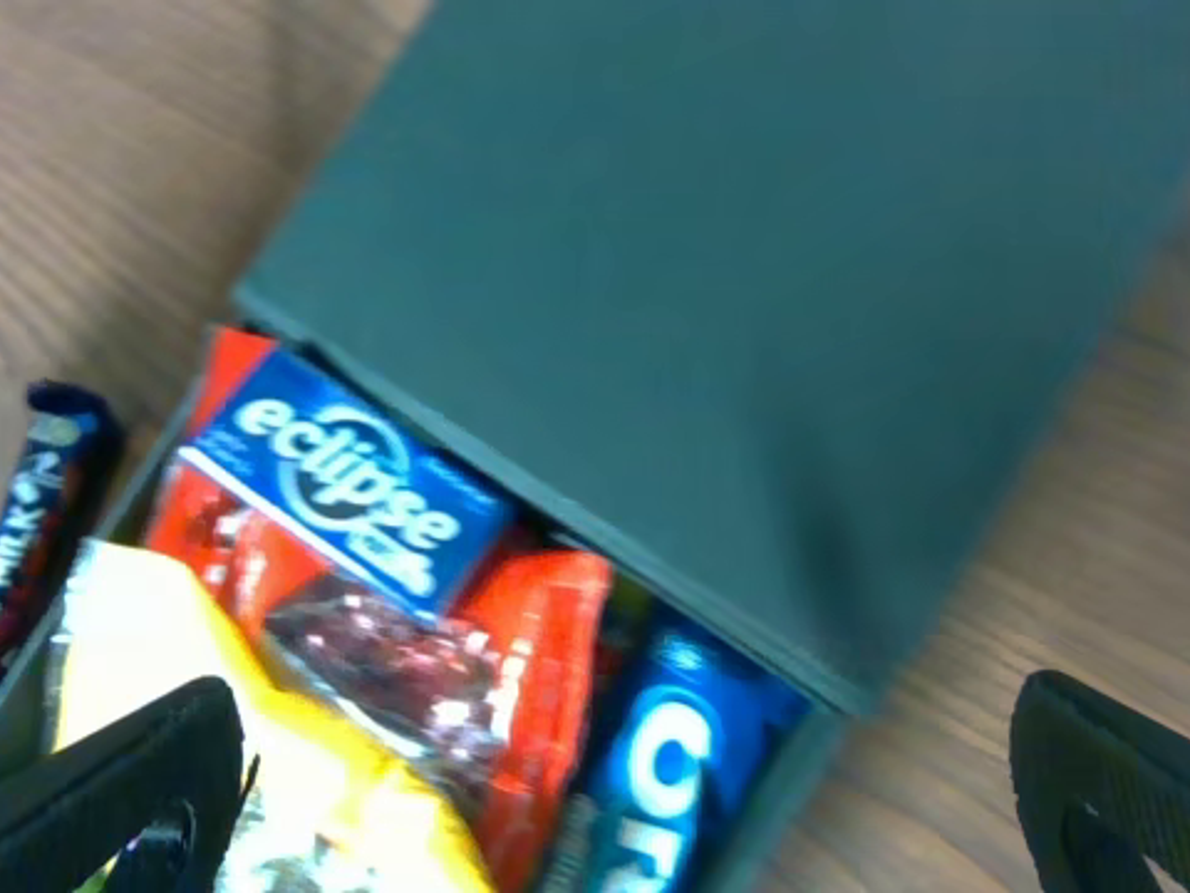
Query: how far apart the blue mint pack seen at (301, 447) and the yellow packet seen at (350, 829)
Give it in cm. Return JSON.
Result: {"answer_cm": 9.6}
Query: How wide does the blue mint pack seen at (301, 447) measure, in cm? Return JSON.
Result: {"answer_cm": 3.7}
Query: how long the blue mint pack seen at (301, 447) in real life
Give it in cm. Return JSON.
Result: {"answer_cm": 7.6}
